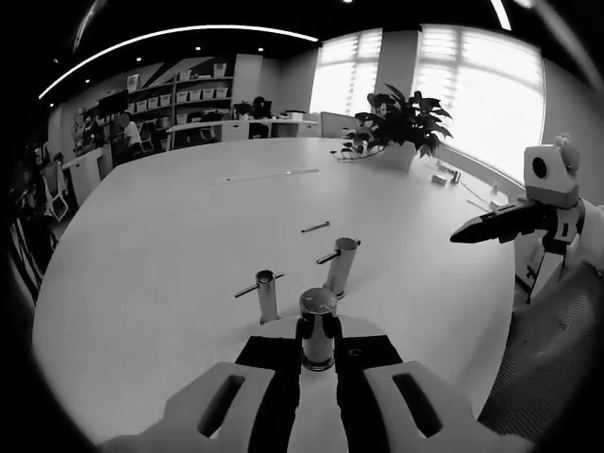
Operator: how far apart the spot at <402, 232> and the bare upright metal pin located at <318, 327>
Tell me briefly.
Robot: That's roughly 11.0 in.
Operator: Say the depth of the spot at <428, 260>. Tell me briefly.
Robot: Around 10.6 in.
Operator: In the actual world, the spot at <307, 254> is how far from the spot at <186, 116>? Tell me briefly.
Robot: Around 210.9 in.
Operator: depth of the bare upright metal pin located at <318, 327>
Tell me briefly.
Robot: That's 3.9 in.
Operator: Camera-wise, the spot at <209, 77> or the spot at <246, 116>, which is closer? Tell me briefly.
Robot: The spot at <246, 116> is closer.
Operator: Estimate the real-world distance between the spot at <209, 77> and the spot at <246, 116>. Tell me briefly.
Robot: Around 91.4 in.
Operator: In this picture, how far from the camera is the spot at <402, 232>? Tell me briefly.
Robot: It's roughly 12.9 in from the lens.
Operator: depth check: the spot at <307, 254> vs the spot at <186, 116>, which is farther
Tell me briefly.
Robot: I think the spot at <186, 116>.
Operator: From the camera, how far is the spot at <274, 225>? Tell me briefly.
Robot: 11.8 in, roughly.
